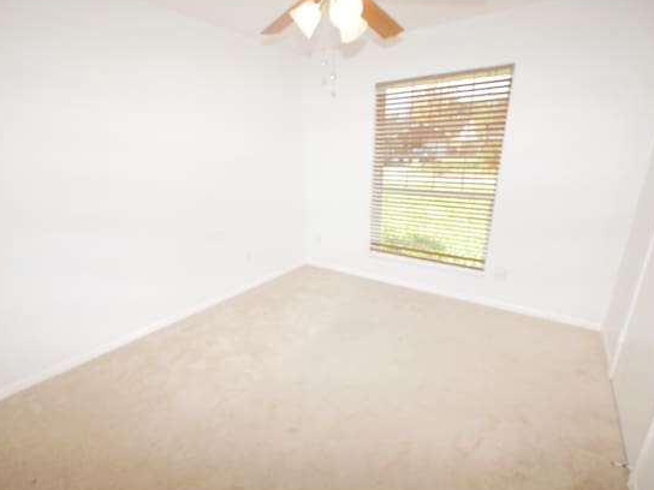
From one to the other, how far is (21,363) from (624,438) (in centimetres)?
324

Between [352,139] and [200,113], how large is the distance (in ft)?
4.87

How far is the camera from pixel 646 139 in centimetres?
213

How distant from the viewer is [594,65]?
7.20 ft

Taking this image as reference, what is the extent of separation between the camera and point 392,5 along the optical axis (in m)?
2.29

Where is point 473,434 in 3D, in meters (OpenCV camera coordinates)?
(0.72, 0.94, 1.55)

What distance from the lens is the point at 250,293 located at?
125 inches

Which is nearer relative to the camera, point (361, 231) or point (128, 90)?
point (128, 90)

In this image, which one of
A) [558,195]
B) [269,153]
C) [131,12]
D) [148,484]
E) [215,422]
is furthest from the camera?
[269,153]

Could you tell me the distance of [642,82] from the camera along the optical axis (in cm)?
208

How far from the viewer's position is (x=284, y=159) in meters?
3.41

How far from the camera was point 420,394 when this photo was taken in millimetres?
1824

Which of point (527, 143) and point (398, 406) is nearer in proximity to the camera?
point (398, 406)

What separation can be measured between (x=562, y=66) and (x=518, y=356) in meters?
2.03

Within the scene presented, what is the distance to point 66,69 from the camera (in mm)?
1807

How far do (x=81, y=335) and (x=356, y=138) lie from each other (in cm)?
284

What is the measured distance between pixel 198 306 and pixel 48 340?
1.06 metres

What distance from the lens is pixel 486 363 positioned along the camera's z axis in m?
2.10

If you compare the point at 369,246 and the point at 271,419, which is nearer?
the point at 271,419

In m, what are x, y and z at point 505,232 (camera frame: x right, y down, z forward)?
(1.50, -0.10, 2.71)

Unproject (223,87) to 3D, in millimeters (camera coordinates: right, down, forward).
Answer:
(-864, -1304, 2673)

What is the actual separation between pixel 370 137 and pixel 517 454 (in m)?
2.72

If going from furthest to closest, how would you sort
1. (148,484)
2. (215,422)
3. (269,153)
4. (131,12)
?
(269,153) > (131,12) > (215,422) > (148,484)
